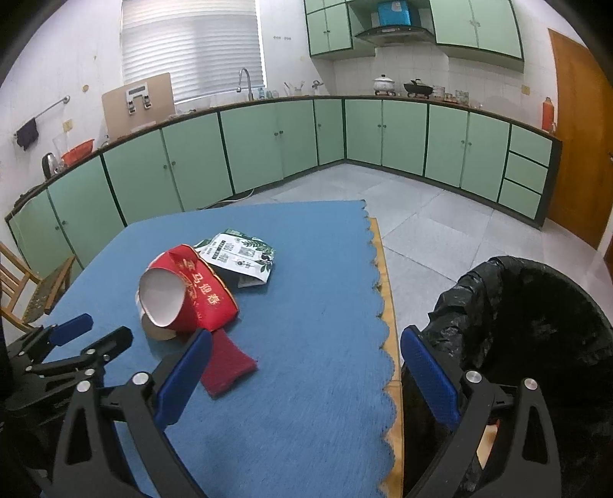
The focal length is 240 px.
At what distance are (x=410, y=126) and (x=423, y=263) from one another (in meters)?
1.443

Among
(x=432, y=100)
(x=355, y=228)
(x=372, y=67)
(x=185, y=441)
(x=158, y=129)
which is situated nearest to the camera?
(x=185, y=441)

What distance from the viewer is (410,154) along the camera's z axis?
1884mm

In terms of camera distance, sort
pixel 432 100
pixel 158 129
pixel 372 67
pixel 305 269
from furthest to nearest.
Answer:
pixel 372 67 > pixel 432 100 > pixel 158 129 > pixel 305 269

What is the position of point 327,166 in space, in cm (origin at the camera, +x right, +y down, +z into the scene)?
(21.7, -101.1, 237.3)

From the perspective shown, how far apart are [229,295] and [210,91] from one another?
2300 mm

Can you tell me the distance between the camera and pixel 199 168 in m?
1.484

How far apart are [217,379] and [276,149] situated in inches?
78.21

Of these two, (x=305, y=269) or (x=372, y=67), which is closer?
(x=305, y=269)

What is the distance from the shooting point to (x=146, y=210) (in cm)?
133.4

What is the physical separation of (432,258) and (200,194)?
1.599m

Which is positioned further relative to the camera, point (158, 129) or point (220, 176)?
point (220, 176)

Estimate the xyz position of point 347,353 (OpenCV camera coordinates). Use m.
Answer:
(0.034, 0.077, 0.182)

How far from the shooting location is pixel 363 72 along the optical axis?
7.058 feet

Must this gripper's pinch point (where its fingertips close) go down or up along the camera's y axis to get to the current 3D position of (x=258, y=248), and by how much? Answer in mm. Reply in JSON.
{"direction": "up", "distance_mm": 50}

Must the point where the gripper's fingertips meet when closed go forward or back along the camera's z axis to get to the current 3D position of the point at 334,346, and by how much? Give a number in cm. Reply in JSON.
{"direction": "forward", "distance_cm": 6.1}

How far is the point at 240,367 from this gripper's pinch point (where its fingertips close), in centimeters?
8.3

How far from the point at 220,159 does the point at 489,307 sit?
1.797 m

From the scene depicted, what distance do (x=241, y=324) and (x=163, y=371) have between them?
0.151m

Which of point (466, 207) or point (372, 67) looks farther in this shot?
point (372, 67)

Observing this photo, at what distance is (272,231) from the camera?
350 mm

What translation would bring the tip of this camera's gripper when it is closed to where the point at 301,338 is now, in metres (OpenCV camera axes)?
(-0.006, 0.033, 0.070)

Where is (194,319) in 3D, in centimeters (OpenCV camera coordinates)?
(-9.7, 5.1, 18.1)

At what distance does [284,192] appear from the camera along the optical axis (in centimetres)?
187.1

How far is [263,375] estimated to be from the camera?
0.567ft

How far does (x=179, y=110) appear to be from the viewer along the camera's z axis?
4.417ft

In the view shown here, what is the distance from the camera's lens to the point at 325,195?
1.773m
